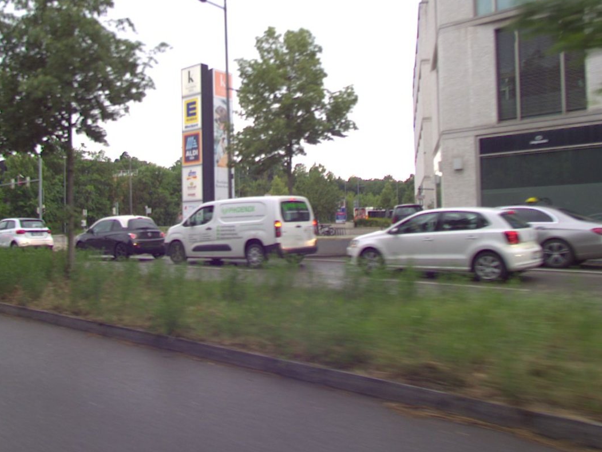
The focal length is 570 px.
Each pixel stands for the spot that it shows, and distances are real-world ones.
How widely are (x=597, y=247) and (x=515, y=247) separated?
3138 mm

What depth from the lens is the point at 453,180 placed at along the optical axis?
72.6 feet

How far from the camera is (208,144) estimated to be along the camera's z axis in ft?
103

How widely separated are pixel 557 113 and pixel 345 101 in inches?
296

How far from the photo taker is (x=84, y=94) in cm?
895

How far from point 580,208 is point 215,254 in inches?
483

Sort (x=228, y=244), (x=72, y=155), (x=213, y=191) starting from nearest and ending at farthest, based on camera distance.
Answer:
(x=72, y=155), (x=228, y=244), (x=213, y=191)

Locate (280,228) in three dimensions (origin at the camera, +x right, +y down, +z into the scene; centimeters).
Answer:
(-52, 6, 1402)

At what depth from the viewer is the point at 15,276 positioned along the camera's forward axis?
9.17 meters

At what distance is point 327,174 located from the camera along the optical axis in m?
54.6

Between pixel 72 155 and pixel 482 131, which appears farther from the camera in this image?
pixel 482 131

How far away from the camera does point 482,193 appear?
21.6 metres

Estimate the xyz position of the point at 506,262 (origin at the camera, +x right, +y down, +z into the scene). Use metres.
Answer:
(3.74, 0.65, 11.18)

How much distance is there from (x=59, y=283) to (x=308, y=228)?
7122 mm

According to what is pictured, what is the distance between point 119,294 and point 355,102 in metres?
12.9

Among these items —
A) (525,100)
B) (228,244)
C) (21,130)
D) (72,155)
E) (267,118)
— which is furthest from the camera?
(525,100)

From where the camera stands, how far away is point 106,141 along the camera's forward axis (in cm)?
1015

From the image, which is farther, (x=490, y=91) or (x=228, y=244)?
(x=490, y=91)

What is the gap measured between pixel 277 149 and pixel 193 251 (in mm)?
4439

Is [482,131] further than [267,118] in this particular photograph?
Yes

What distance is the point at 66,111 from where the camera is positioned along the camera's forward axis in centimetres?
903

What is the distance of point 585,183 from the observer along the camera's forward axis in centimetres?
1983

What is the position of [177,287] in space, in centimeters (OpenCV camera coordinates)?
(-183, 89, 832)
